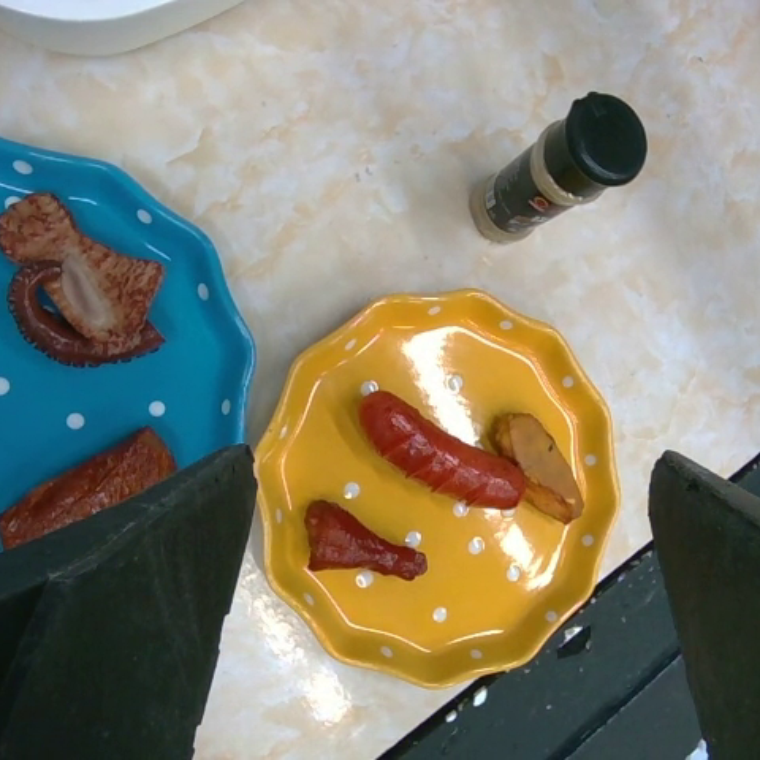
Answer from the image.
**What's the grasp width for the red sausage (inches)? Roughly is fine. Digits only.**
1

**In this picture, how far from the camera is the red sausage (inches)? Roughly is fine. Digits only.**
13

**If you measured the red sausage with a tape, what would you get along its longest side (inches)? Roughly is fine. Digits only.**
4

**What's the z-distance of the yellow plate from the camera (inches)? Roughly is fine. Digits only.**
14

